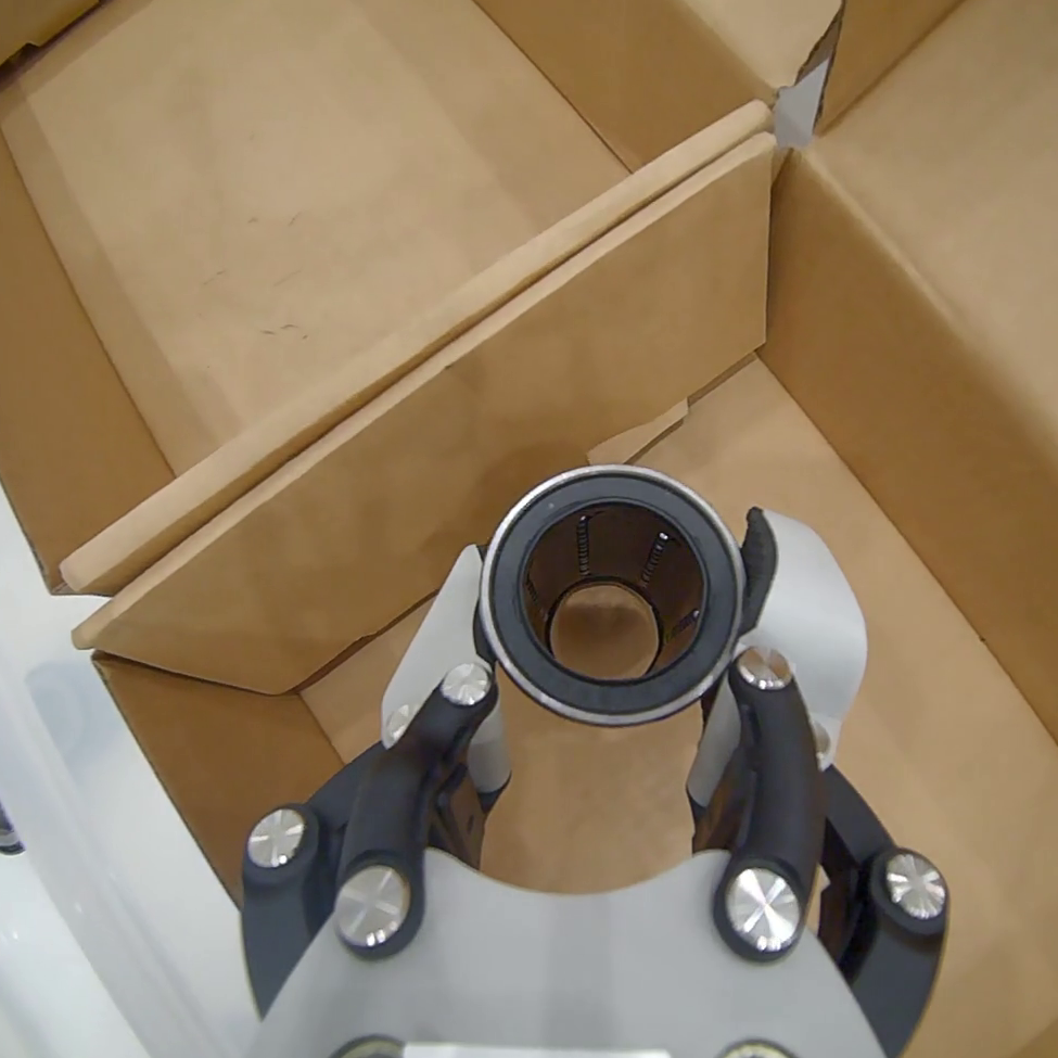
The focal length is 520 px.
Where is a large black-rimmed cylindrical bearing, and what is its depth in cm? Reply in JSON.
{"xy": [625, 525], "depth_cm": 10.9}
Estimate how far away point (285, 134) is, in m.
0.195
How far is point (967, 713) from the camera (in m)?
0.165
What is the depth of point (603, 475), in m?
0.100
